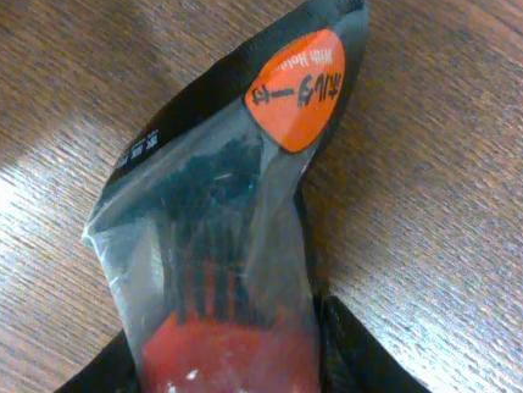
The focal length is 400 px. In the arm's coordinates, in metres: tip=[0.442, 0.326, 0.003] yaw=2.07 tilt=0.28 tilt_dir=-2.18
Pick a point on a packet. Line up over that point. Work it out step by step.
Packet: pixel (195, 234)
Going straight down, the gripper lands at: (244, 317)
Offset right in the picture: about -0.009 m
Offset up in the picture: about 0.024 m
Picture right, in the arm's axes = (cos(yaw), sin(yaw)) = (cos(2.07), sin(2.07)) = (-0.479, 0.878)
Picture up, in the arm's axes = (-sin(yaw), cos(yaw)) = (-0.878, -0.479)
Move = offset right * picture right + offset up * picture up = -0.009 * (-0.479, 0.878) + 0.024 * (-0.878, -0.479) = (-0.017, -0.019) m
Goal = tip + move = (0.442, 0.326) + (-0.017, -0.019) = (0.425, 0.307) m
Distance to move = sqrt((-0.017)^2 + (-0.019)^2) = 0.025 m
Lined up before moving (within 0.02 m)? 0.025 >= 0.02, so no
